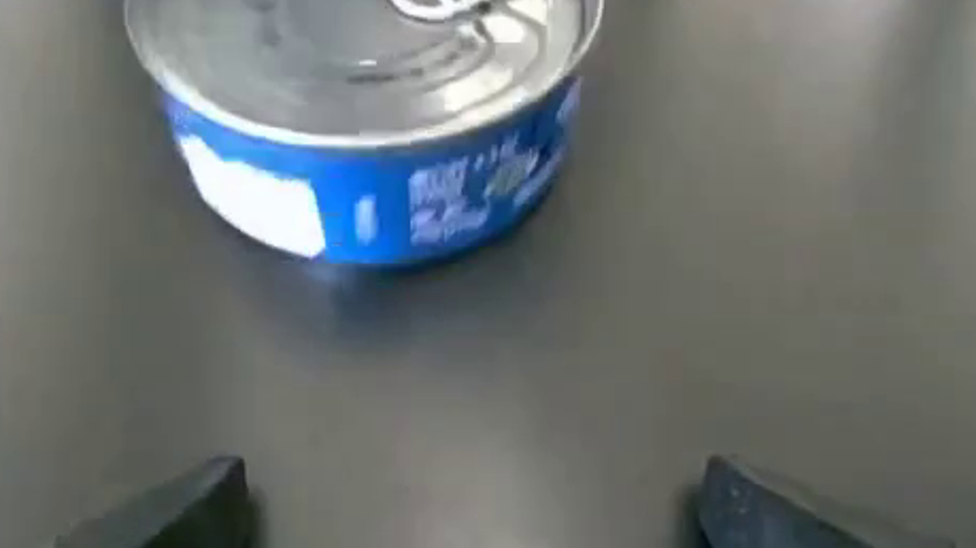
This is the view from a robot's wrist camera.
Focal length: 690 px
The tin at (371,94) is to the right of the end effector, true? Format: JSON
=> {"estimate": false}
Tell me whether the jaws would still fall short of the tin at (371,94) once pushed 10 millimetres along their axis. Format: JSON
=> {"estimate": true}
